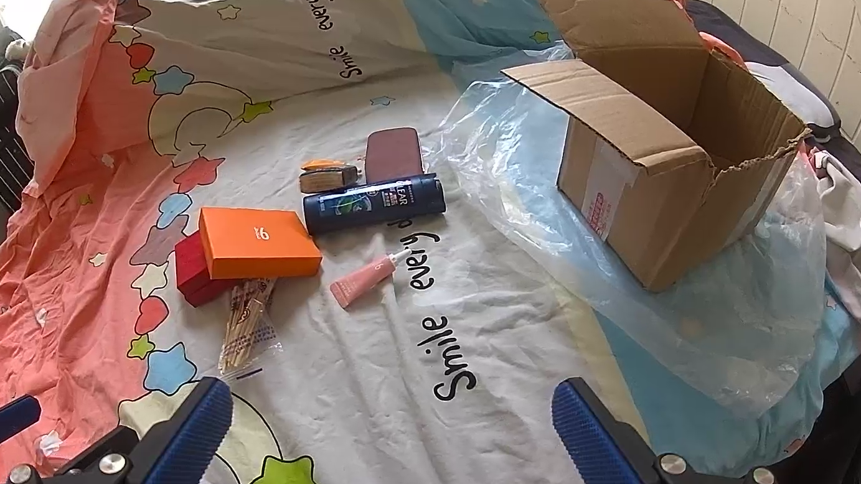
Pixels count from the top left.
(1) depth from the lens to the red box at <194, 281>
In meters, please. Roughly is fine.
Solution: 0.32 meters or so.
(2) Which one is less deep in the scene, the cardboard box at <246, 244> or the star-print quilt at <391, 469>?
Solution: It looks like the star-print quilt is nearer.
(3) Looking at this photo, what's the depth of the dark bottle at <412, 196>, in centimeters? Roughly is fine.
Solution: It's roughly 36 centimeters from the lens.
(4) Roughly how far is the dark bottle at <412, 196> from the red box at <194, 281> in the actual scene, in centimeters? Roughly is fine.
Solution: I get 22 centimeters.
